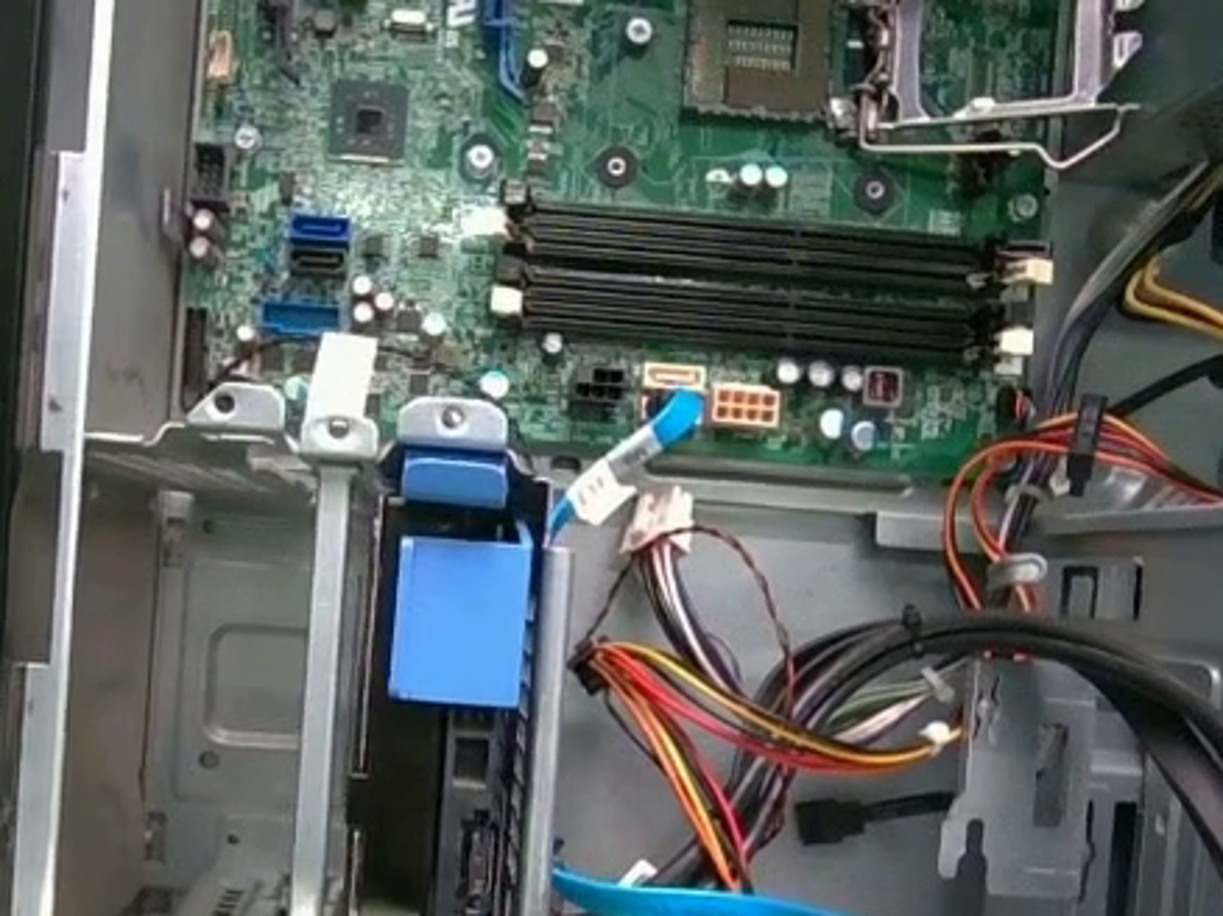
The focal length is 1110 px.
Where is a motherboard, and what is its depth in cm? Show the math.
Location: (529, 143)
Edges: (193, 150), (1041, 194)
Apparent span = √((1041 - 193)² + (194 - 150)²) = 849 px
Actual span ≈ 24.1 cm
Distance from the camera = focal length · actual span / apparent span = 1110 · 24.1 / 849 = 31.5 cm
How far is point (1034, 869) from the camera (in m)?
0.277
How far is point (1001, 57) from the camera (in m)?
0.312
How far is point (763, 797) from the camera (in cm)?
27.1
